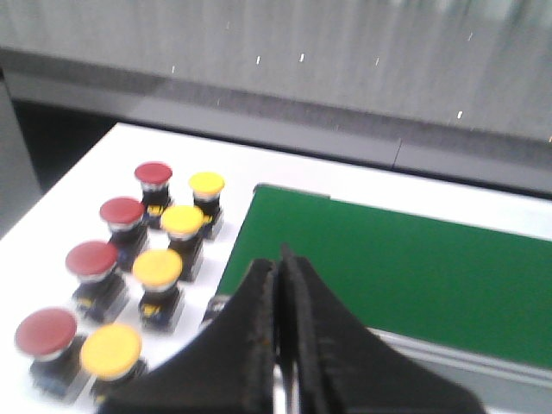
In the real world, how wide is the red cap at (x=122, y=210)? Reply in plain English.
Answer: Edge to edge, the red cap at (x=122, y=210) spans 1.5 in.
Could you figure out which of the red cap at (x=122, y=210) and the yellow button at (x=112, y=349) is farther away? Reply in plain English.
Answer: Between the red cap at (x=122, y=210) and the yellow button at (x=112, y=349), the object deeper in the scene is the red cap.
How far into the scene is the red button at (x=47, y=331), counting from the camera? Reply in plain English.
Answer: The camera is separated from the red button at (x=47, y=331) by 11.6 in.
